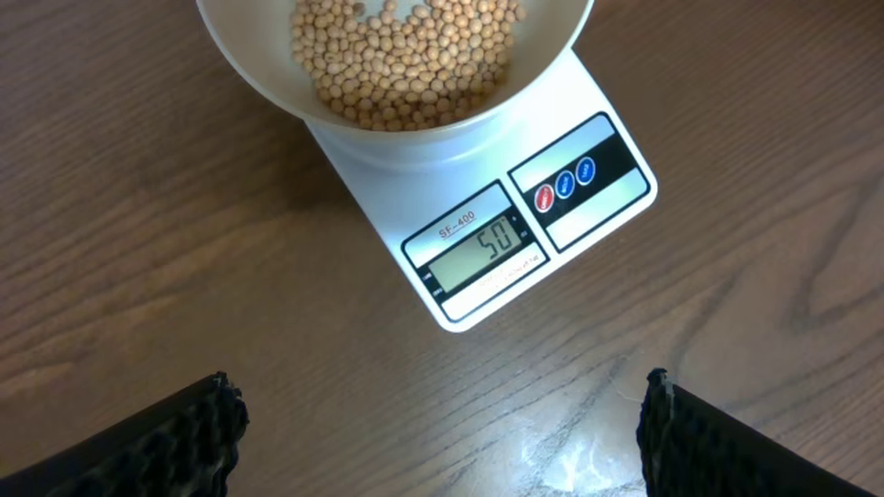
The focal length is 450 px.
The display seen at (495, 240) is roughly 19 mm across.
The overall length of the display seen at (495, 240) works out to 51 mm.
